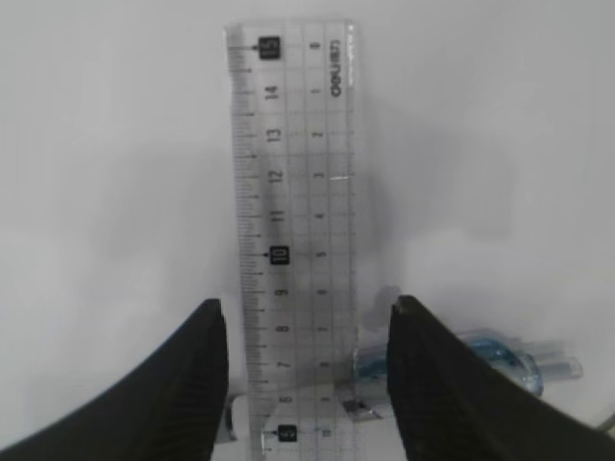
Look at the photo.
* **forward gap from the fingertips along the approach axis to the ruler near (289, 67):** 1.7 cm
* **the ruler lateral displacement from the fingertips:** Left by 0.3 cm
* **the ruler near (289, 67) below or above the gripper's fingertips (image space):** Above
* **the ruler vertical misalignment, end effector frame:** Up by 5.8 cm
